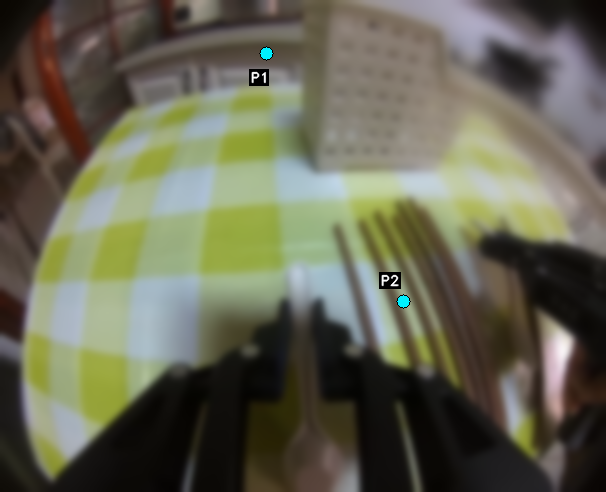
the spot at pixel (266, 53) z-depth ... 42.5cm
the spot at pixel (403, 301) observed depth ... 14.1cm
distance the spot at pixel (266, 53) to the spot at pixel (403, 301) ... 61.3cm
